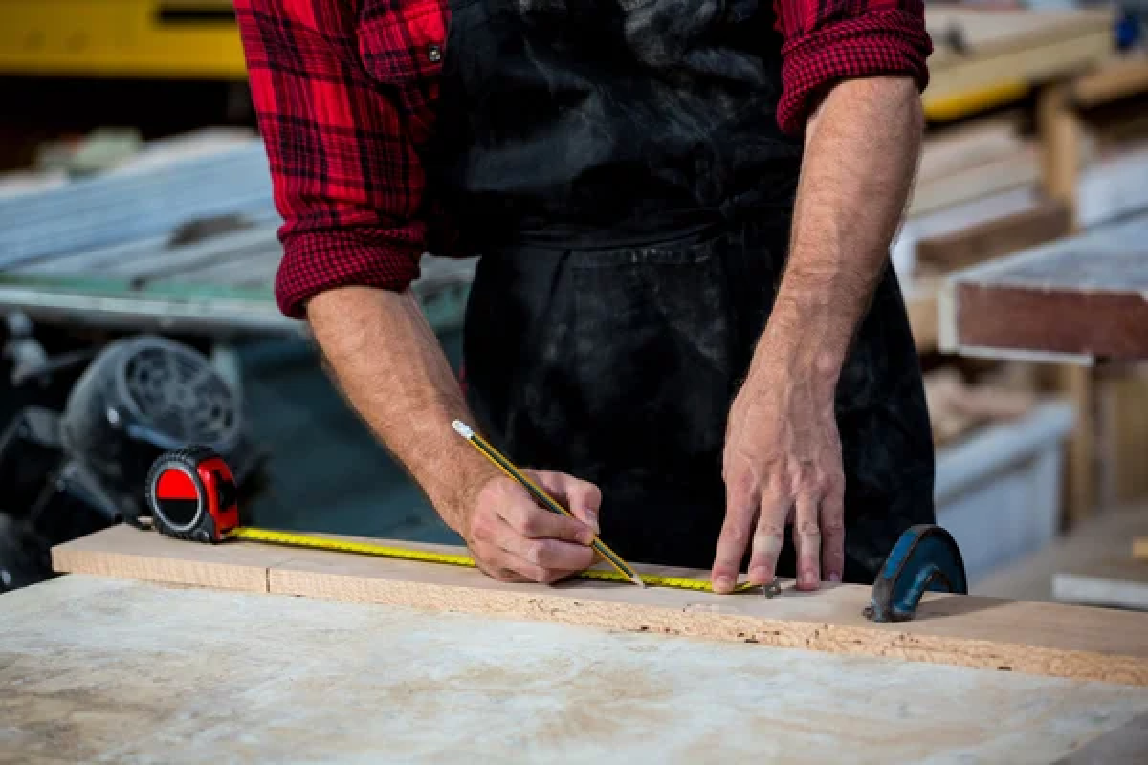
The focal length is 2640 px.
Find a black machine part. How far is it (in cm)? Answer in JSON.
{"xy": [148, 414], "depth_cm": 249.1}
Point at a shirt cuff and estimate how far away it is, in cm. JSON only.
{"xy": [850, 58], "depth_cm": 196.1}
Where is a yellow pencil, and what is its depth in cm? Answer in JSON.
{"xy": [542, 496], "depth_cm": 190.8}
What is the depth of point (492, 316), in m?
2.192
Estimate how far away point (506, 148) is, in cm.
212.9
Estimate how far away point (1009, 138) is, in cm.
367.8
